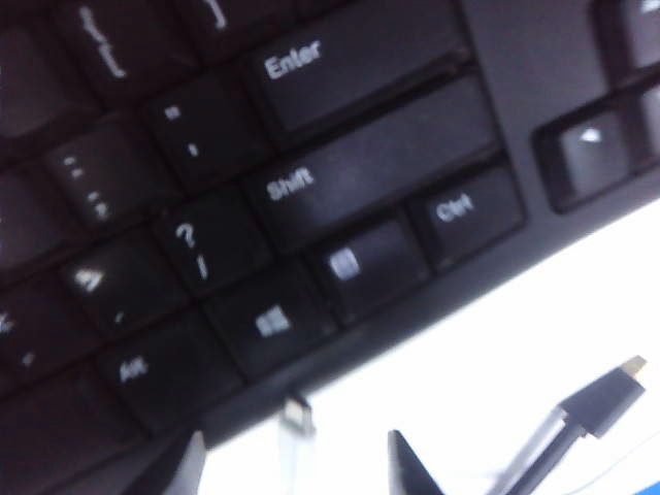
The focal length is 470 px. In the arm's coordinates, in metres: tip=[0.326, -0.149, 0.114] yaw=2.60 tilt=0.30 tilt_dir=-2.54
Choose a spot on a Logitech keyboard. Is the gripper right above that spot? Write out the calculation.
Logitech keyboard: pixel (255, 190)
Spot straight below the gripper: (291, 402)
Gap right in the picture ≈ -0.007 m
Gap up in the picture ≈ 0.050 m
Picture right, in the arm's axes = (cos(yaw), sin(yaw)) = (cos(2.60), sin(2.60)) = (-0.857, 0.516)
Picture up, in the arm's axes = (-sin(yaw), cos(yaw)) = (-0.516, -0.857)
Move = gap right · picture right + gap up · picture up = -0.007 · (-0.857, 0.516) + 0.050 · (-0.516, -0.857) = (-0.020, -0.046) m
Target = tip + move = (0.326, -0.149) + (-0.020, -0.046) = (0.306, -0.195) m
Distance to move = √((-0.020)² + (-0.046)²) = 0.050 m
Lined up (within 0.02 m)? 0.050 ≥ 0.02, so no
